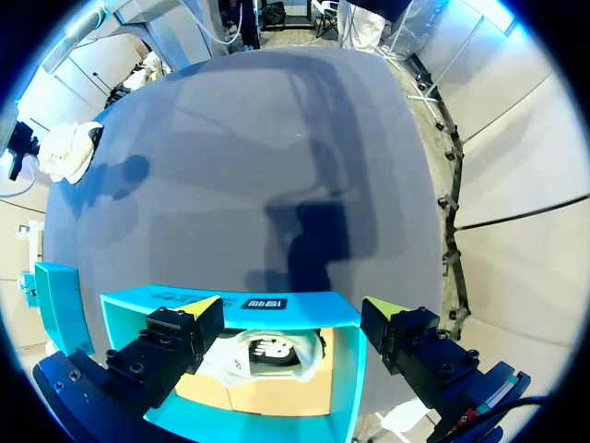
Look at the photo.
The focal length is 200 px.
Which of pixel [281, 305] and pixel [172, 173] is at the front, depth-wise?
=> Pixel [281, 305]
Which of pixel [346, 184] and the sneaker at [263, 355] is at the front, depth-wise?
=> The sneaker at [263, 355]
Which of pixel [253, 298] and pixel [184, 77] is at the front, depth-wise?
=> Pixel [253, 298]
